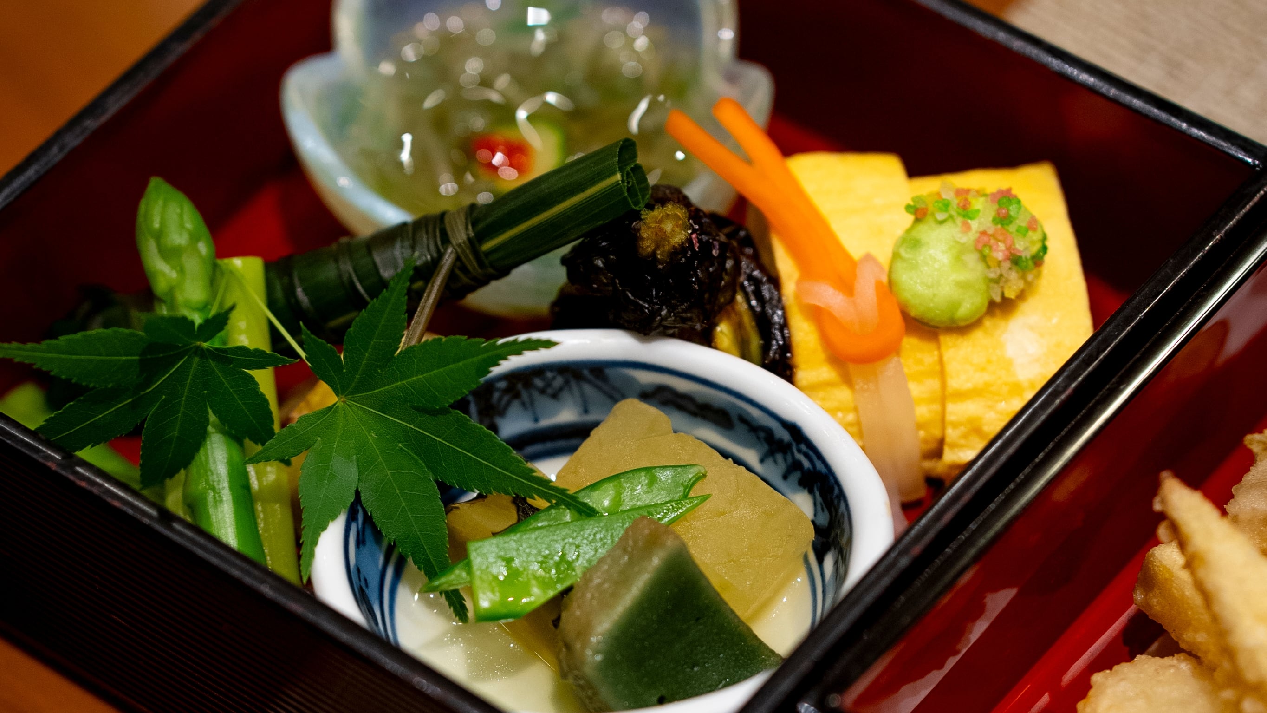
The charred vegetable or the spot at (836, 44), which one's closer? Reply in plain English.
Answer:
In the depth comparison of the spot at (836, 44) and the charred vegetable, the closer one is the charred vegetable.
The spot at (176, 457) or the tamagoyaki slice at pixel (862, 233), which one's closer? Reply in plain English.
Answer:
In the depth comparison of the tamagoyaki slice at pixel (862, 233) and the spot at (176, 457), the closer one is the spot at (176, 457).
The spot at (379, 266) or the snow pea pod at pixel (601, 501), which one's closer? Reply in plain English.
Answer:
In the depth comparison of the snow pea pod at pixel (601, 501) and the spot at (379, 266), the closer one is the snow pea pod at pixel (601, 501).
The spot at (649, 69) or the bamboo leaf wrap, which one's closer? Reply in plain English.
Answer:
In the depth comparison of the bamboo leaf wrap and the spot at (649, 69), the closer one is the bamboo leaf wrap.
